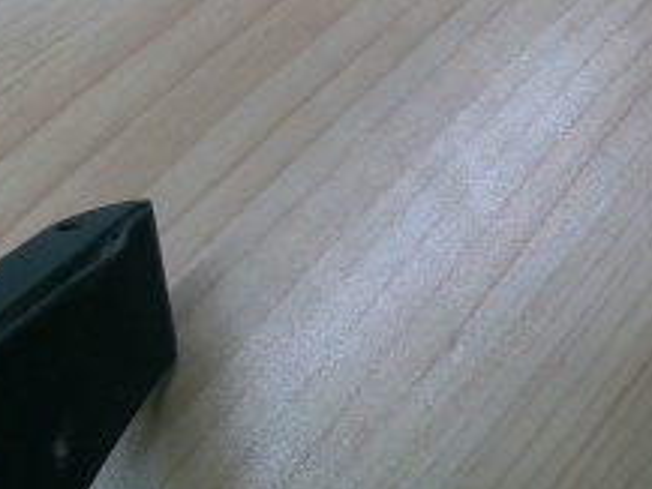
**Question:** Which has more distance from the camera: pixel column 34, row 115 or pixel column 602, row 364?
**Answer:** That would be pixel column 34, row 115.

**Question:** Which one is farther, camera-wise: pixel column 61, row 19 or pixel column 202, row 331?
**Answer:** Farther: pixel column 61, row 19

**Question:** Is the gap between the camera and pixel column 407, row 433 smaller than 2.8 inches? Write 1 for yes and 0 for no.
**Answer:** 0

**Question:** Pixel column 205, row 232 is how far from the camera?
**Answer:** Maybe 4.2 inches.

**Question:** Give me the depth of pixel column 298, row 310.
**Answer:** 4.0 inches.

